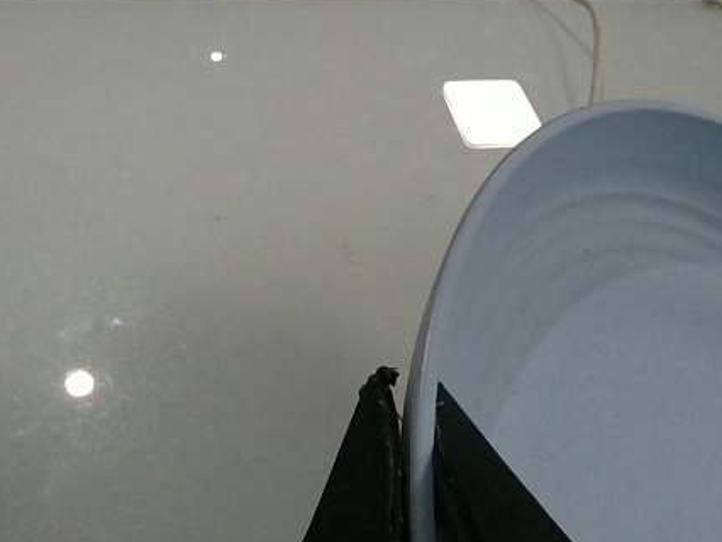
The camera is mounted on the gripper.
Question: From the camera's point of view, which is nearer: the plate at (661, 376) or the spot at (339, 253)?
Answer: plate at (661, 376)

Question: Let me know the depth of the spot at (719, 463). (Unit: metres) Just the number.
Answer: 0.148

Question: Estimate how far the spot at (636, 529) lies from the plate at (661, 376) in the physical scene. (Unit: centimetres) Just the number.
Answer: 3.8

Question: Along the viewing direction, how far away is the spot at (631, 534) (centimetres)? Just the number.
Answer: 12.9

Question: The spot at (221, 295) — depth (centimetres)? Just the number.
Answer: 41.5

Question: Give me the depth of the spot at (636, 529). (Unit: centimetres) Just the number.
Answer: 13.0

